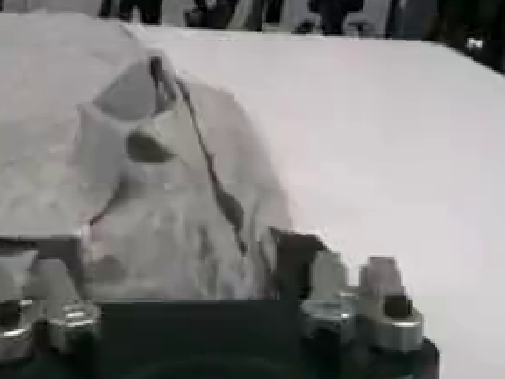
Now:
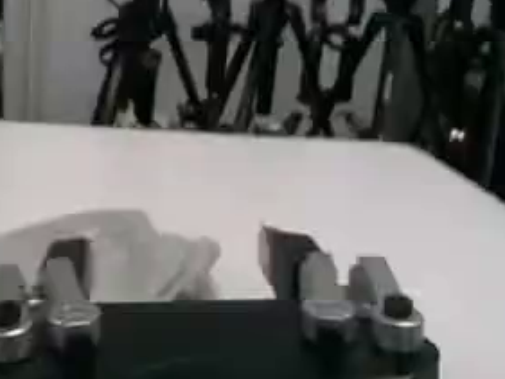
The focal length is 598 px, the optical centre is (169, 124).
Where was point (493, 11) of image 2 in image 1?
out of view
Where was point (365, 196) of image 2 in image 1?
[392, 91]
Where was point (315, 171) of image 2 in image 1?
[337, 67]
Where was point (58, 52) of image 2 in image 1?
out of view
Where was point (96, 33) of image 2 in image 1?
out of view
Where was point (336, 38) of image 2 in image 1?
out of view
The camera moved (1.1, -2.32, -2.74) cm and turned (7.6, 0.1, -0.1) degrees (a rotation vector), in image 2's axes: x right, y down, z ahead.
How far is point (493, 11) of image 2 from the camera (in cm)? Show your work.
In image 1: out of view, so can't triangulate
Depth ~ 128.5 cm
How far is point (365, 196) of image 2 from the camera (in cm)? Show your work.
In image 1: (392, 91)
Lens distortion: small
Corrected for the turn = (392, 91) rotated by (-7.6, -0.1, 0.1) degrees = (391, 171)
Parallax in x = 391 - 365 = 26 px
Pixels from centre = 391 - 169 = 222 px
Depth = (focal length * move right - pixels from centre * move ahead) / parallax = (598 * 1.1 - 222 * (-2.74)) / 26 = (657.8 - (-608.28)) / 26 = 1266.08 / 26 = 48.7 cm
